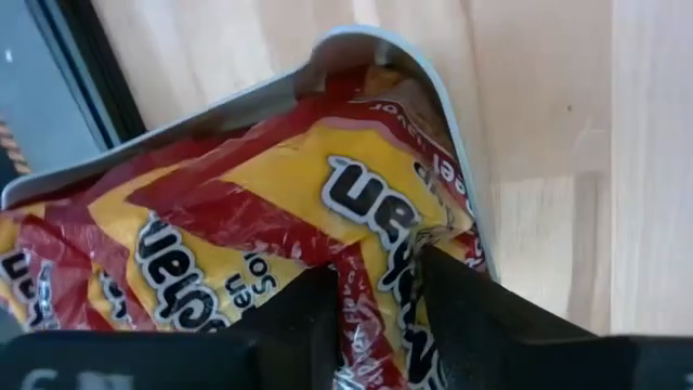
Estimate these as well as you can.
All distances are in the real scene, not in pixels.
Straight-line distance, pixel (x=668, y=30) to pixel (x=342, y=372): 0.155 m.
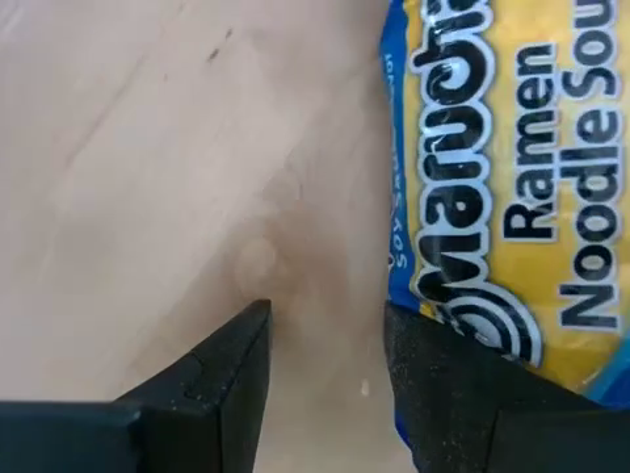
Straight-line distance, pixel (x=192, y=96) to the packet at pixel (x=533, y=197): 0.089 m.
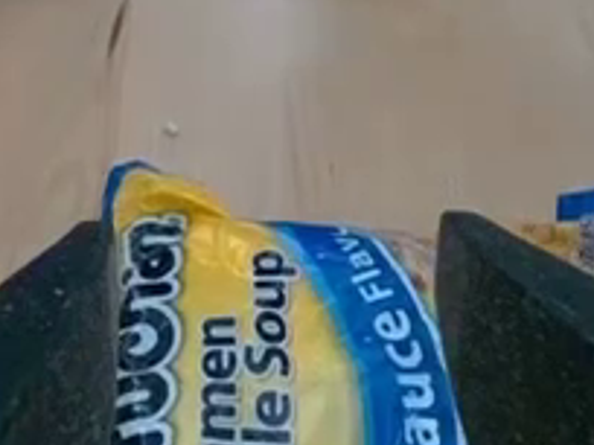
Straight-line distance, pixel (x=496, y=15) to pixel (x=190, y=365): 0.179 m.
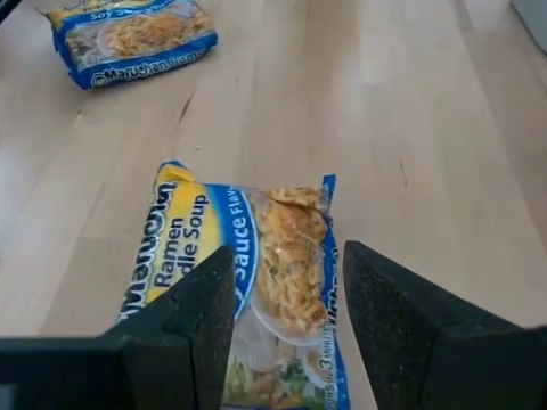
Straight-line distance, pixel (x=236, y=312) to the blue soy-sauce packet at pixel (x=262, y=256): 0.030 m.
